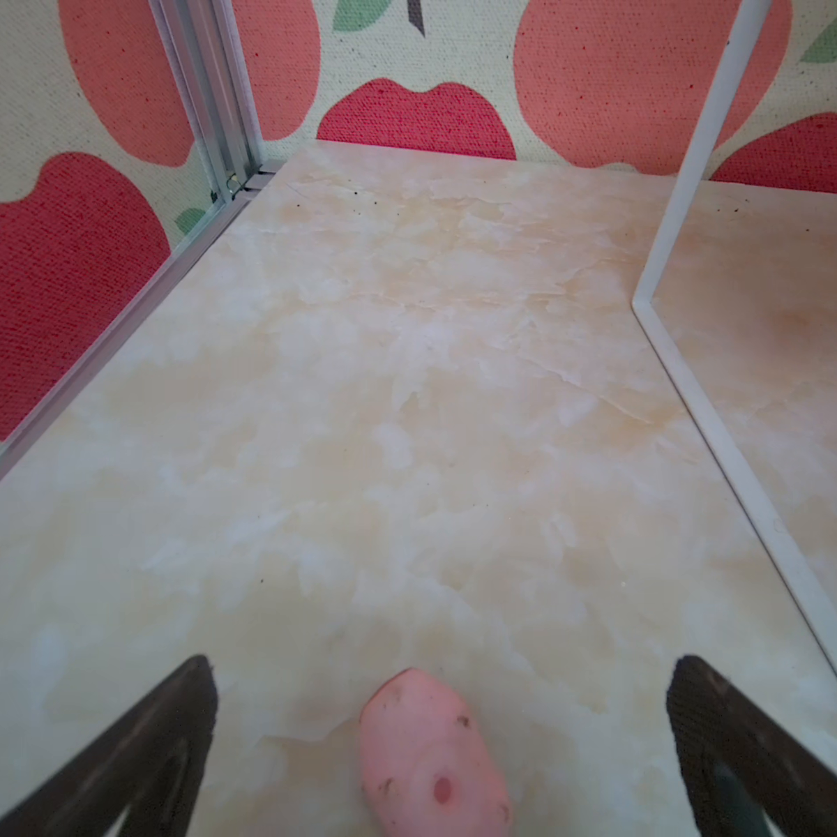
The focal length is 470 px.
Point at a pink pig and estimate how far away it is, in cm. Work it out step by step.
Pixel: (430, 761)
Endpoints: (359, 752), (489, 752)
Size in pixels = 489 - 359 = 130 px
True size ≈ 3.4 cm
Distance from the camera = focal length · true size / size in pixels = 470 · 3.4 / 130 = 12.3 cm
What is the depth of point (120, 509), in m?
0.188
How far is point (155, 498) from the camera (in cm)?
19.1
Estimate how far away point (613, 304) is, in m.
0.277
